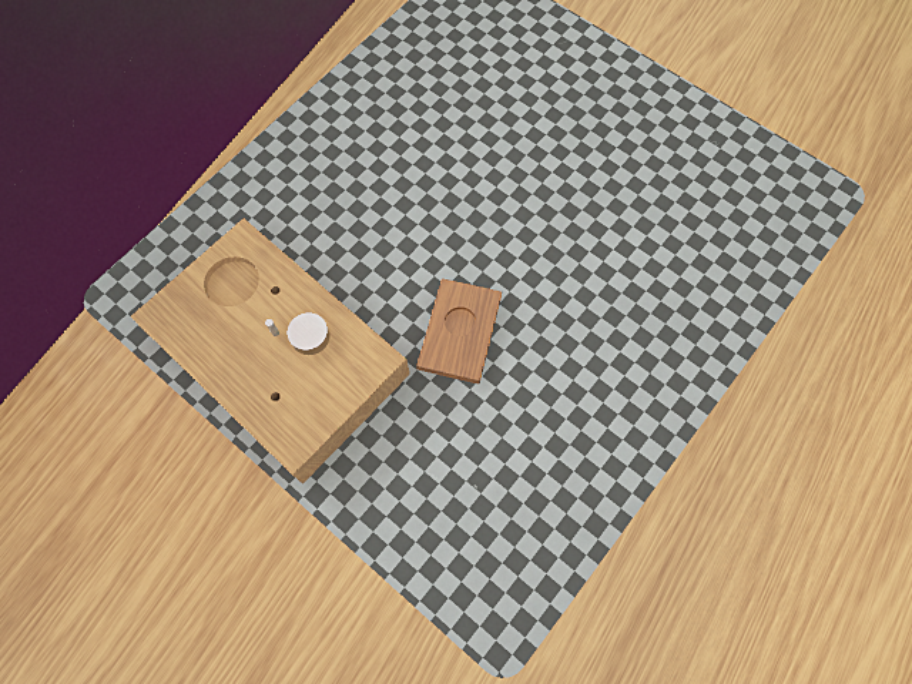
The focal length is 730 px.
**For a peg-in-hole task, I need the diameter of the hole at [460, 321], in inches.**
approximately 0.9 inches

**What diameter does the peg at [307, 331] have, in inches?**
approximately 1.1 inches

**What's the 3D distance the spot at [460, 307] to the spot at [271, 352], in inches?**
approximately 5.6 inches

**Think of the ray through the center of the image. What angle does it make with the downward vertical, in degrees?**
approximately 21°

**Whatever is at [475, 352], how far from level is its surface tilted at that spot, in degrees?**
approximately 0°

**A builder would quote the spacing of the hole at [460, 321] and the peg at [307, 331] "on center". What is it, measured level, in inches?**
approximately 4.2 inches

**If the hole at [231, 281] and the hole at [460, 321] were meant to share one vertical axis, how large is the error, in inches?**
approximately 6.6 inches

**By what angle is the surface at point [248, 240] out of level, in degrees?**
approximately 0°

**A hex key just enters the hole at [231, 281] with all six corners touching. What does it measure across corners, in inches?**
approximately 1.6 inches

